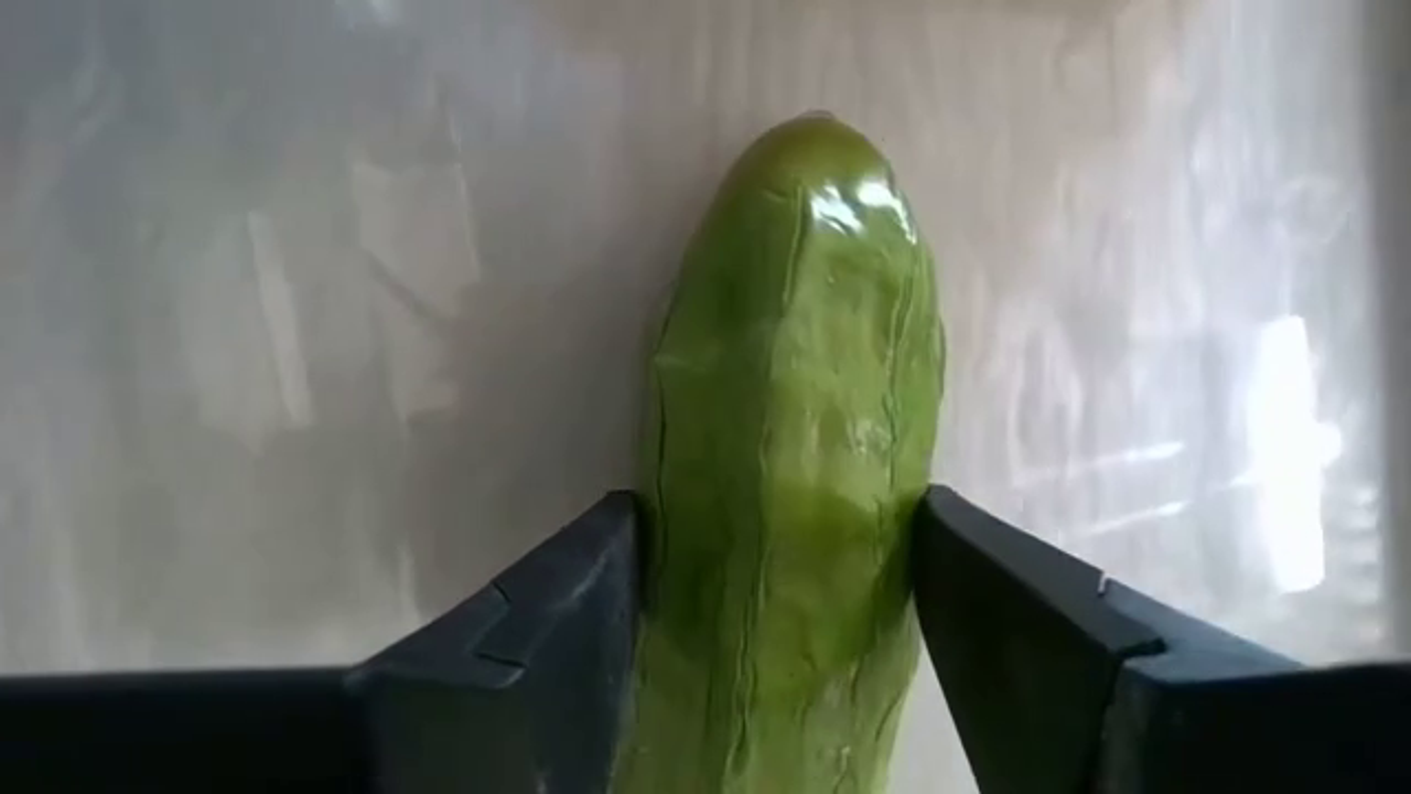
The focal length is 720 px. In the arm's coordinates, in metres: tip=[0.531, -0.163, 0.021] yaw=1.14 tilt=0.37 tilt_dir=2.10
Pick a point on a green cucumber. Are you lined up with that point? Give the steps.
Green cucumber: at (785, 398)
Spot straight below the gripper: (785, 521)
Gap right in the picture ≈ -0.007 m
Gap up in the picture ≈ 0.020 m
Picture right, in the arm's axes = (cos(yaw), sin(yaw)) = (cos(1.14), sin(1.14)) = (0.418, 0.909)
Picture up, in the arm's axes = (-sin(yaw), cos(yaw)) = (-0.909, 0.418)
Move = gap right · picture right + gap up · picture up = -0.007 · (0.418, 0.909) + 0.020 · (-0.909, 0.418) = (-0.021, 0.002) m
New position = tip + move = (0.531, -0.163) + (-0.021, 0.002) = (0.510, -0.161) m
Length of the move = √((-0.021)² + 0.002²) = 0.021 m
Lined up (within 0.02 m)? 0.021 ≥ 0.02, so no
